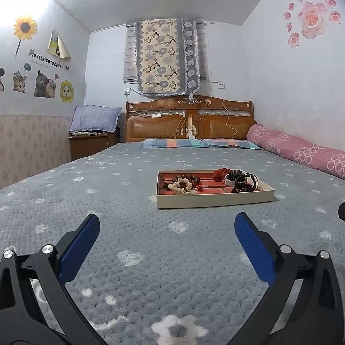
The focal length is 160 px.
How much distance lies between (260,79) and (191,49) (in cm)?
104.5

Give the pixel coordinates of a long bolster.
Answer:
(312, 157)

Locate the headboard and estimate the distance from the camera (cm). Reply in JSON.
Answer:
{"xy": [190, 120], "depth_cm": 203.0}

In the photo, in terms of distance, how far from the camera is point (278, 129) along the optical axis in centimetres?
151.0

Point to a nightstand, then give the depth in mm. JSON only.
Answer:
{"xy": [89, 143], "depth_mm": 1843}

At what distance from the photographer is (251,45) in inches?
64.70

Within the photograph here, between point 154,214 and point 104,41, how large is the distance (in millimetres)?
2873

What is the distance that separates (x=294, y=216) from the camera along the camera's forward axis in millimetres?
314

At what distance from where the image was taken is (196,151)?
4.499ft

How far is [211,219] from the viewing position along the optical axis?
0.334 meters

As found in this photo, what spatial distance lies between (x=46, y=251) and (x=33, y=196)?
0.475 metres

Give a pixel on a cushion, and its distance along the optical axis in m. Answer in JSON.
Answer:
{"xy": [96, 119], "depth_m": 1.836}

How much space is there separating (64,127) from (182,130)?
1531 mm

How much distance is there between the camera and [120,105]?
2121mm

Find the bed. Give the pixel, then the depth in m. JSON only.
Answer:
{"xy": [113, 212], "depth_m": 0.351}

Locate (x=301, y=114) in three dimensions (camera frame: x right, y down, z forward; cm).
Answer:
(118.3, -51.5, 107.8)

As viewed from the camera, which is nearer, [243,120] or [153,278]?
[153,278]

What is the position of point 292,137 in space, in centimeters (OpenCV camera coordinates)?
(111.3, -31.5, 119.0)

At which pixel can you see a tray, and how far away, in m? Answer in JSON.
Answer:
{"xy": [215, 197], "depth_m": 0.386}

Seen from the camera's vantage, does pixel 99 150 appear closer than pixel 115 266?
No

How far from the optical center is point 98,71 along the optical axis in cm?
199.4

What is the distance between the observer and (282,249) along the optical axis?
0.065 metres

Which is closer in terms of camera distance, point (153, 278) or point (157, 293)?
point (157, 293)
